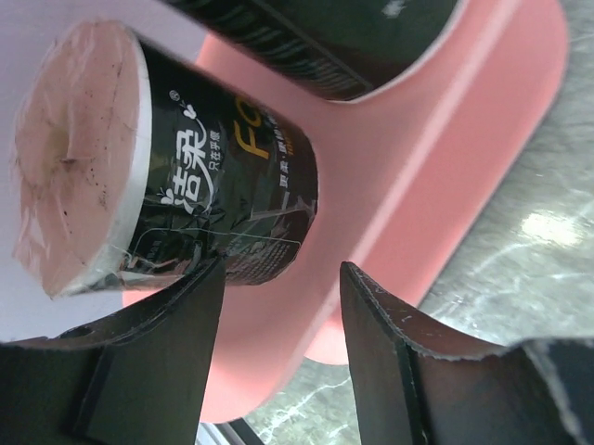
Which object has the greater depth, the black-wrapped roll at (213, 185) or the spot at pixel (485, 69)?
the spot at pixel (485, 69)
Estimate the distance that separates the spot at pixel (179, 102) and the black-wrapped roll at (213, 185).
2.9 centimeters
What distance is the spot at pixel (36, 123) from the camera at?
13.7 centimeters
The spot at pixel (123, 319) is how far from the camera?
8.5 centimeters
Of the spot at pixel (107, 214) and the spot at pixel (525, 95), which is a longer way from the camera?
the spot at pixel (525, 95)
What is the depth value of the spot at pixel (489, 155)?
29.5 centimeters
